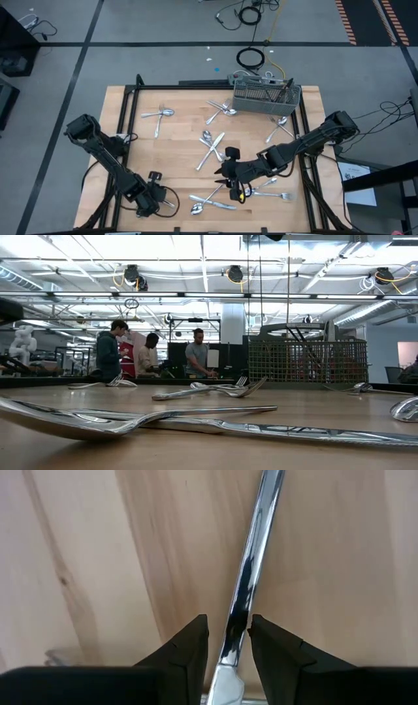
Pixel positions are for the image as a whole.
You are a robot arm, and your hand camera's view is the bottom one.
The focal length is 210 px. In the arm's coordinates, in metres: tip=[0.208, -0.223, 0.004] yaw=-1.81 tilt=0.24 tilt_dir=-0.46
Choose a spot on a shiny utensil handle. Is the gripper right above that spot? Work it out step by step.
Shiny utensil handle: pixel (248, 568)
Spot straight below the gripper: (227, 621)
Error right in the image: about 0.011 m
Error up in the image: about 0.030 m
Image right, in the arm's axes = (cos(yaw), sin(yaw)) = (cos(-1.81), sin(-1.81)) = (-0.237, -0.972)
Image up, in the arm's axes = (-sin(yaw), cos(yaw)) = (0.972, -0.237)
Move = error right * image right + error up * image up = 0.011 * (-0.237, -0.972) + 0.030 * (0.972, -0.237) = (0.027, -0.018) m
Target = tip + move = (0.208, -0.223) + (0.027, -0.018) = (0.235, -0.241) m
Length of the move = sqrt(0.027^2 + (-0.018)^2) = 0.032 m
Lined up (within 0.02 m)? 0.032 >= 0.02, so no
